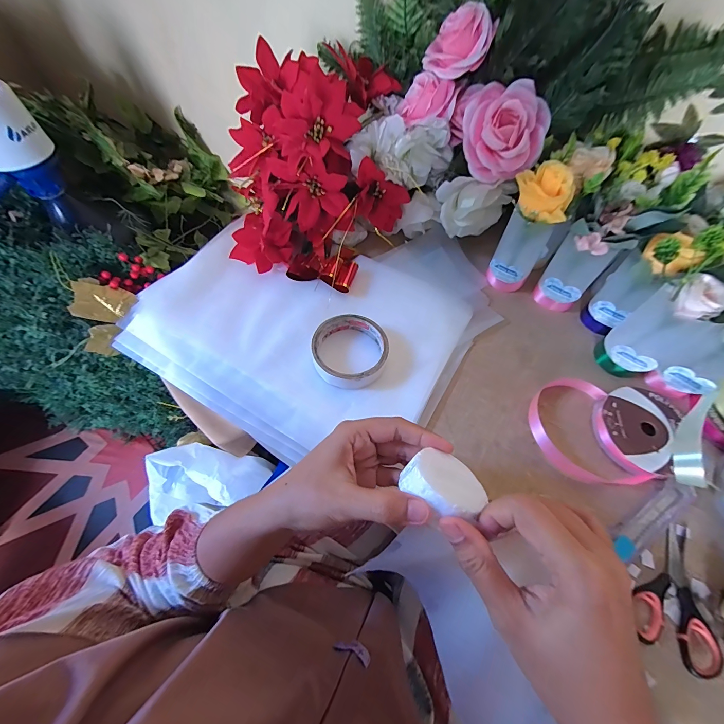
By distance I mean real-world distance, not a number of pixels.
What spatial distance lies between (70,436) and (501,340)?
1.076 meters

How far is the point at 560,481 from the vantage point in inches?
13.15

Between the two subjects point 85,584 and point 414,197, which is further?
point 414,197

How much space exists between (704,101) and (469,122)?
0.244 m

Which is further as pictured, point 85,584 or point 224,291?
point 224,291

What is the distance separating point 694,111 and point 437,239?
0.298 m

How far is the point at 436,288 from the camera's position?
44.4 cm

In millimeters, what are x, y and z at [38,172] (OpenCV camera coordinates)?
(-620, -363, 627)

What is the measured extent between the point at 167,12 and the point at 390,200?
753 millimetres

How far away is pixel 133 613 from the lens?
261 millimetres

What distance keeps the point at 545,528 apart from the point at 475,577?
1.81 inches

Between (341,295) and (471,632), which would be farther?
(341,295)

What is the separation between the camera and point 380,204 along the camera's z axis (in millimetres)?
444

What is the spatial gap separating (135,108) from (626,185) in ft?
3.854

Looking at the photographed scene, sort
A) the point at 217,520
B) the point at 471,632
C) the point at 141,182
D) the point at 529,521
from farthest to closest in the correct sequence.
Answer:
the point at 141,182 > the point at 217,520 > the point at 471,632 > the point at 529,521

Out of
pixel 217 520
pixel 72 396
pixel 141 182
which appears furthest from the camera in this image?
pixel 141 182

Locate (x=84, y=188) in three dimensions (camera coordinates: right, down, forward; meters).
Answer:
(-0.708, -0.443, 0.835)

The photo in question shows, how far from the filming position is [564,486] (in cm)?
33.1

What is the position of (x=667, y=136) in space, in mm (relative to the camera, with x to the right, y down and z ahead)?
(358, -265, 384)

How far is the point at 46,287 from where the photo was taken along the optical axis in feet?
2.160

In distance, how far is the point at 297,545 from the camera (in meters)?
0.401

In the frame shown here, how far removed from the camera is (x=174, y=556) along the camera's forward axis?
269 millimetres

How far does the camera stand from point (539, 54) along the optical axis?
34.9cm
